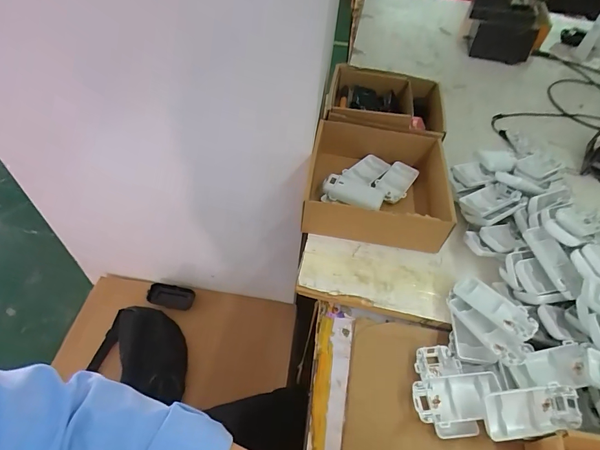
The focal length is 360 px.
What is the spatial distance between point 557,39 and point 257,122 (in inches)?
41.31

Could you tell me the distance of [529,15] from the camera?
0.791 m

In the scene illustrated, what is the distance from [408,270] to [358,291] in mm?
85

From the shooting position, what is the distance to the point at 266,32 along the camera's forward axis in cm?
22.5

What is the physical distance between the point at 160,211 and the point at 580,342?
2.073 feet

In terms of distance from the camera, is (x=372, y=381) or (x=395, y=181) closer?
(x=372, y=381)

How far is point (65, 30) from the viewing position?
0.446 metres

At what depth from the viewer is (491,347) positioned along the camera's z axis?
0.407 meters

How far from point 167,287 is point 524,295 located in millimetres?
733

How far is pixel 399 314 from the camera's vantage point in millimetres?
467

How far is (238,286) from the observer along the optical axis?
87.2 centimetres

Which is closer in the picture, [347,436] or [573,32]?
[347,436]

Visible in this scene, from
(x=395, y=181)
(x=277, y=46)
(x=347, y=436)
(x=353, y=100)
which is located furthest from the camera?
(x=353, y=100)

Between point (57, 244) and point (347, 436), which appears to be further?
point (57, 244)

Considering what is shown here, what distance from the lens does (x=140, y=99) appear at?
19.00 inches

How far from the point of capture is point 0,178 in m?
1.274

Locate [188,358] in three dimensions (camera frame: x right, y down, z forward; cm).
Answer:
(-25.3, 30.3, 82.1)

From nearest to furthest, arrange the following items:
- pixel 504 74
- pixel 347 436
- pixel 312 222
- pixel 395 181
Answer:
pixel 347 436
pixel 312 222
pixel 395 181
pixel 504 74

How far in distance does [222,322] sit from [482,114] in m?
0.736

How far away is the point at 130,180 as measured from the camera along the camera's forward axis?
0.606 metres

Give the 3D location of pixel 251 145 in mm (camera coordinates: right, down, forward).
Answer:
(-63, -104, 475)

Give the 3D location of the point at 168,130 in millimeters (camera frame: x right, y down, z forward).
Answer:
(-187, -134, 514)
